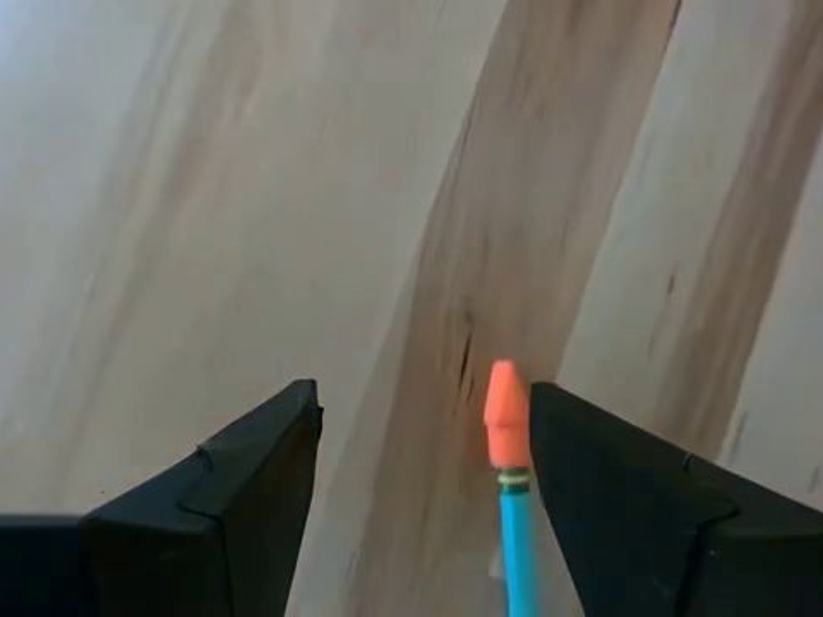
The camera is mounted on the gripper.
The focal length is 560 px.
The arm brings its fingertips to the green pencil at (513, 506) by translating the gripper 22 mm to the right, 36 mm down and 15 mm forward.
